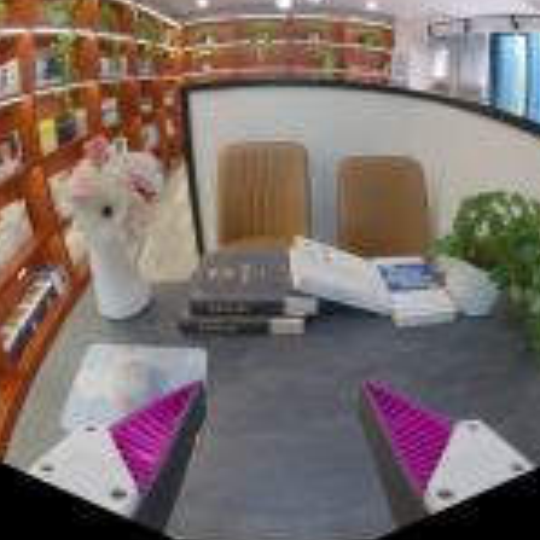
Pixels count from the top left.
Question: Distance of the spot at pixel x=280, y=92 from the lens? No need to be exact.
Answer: approximately 129 cm

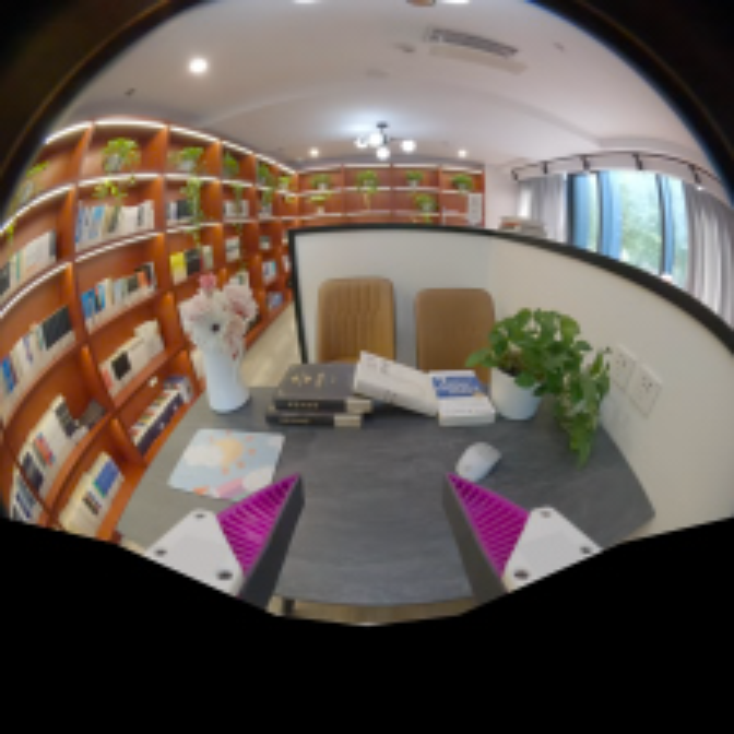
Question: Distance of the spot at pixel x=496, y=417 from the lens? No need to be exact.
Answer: approximately 66 cm

